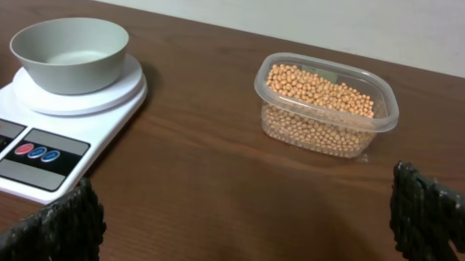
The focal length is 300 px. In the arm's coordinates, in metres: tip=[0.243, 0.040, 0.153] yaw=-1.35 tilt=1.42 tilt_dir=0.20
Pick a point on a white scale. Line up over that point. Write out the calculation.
White scale: pixel (33, 135)
Going straight down, the gripper lands: below the image
Error right in the image ≈ -0.187 m
Error up in the image ≈ 0.163 m
Image right, in the arm's axes = (cos(yaw), sin(yaw)) = (cos(-1.35), sin(-1.35)) = (0.219, -0.976)
Image up, in the arm's axes = (-sin(yaw), cos(yaw)) = (0.976, 0.219)
Move = error right × image right + error up × image up = -0.187 × (0.219, -0.976) + 0.163 × (0.976, 0.219) = (0.118, 0.218) m
Goal = tip + move = (0.243, 0.040) + (0.118, 0.218) = (0.361, 0.258) m
Length of the move = √(0.118² + 0.218²) = 0.248 m
Lined up already (within 0.02 m)? 0.248 ≥ 0.02, so no
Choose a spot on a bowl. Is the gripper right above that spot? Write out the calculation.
Bowl: pixel (69, 50)
Going straight down, the gripper lands: below the image
Error right in the image ≈ -0.205 m
Error up in the image ≈ 0.290 m
Image right, in the arm's axes = (cos(yaw), sin(yaw)) = (cos(-1.35), sin(-1.35)) = (0.219, -0.976)
Image up, in the arm's axes = (-sin(yaw), cos(yaw)) = (0.976, 0.219)
Move = error right × image right + error up × image up = -0.205 × (0.219, -0.976) + 0.290 × (0.976, 0.219) = (0.238, 0.264) m
Goal = tip + move = (0.243, 0.040) + (0.238, 0.264) = (0.481, 0.304) m
Length of the move = √(0.238² + 0.264²) = 0.355 m
Lined up (within 0.02 m)? 0.355 ≥ 0.02, so no
